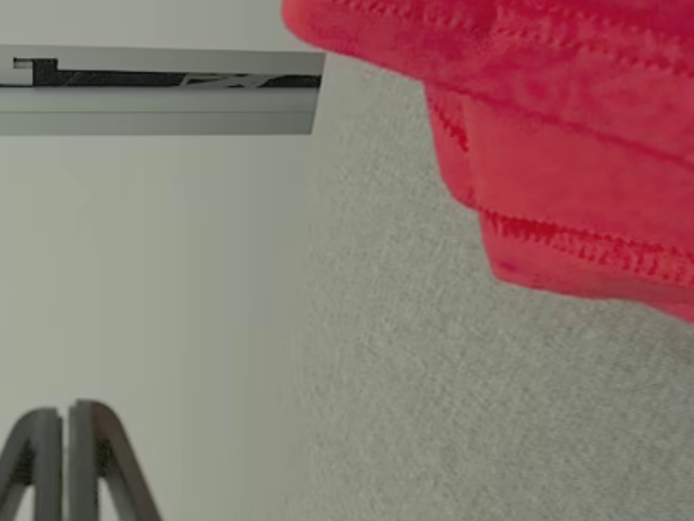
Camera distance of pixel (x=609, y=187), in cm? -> 16.9 cm
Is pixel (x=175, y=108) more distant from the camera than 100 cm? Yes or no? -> No
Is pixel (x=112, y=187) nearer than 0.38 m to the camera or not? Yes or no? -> No
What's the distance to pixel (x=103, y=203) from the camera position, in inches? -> 26.2 in
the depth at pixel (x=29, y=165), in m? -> 0.631 m
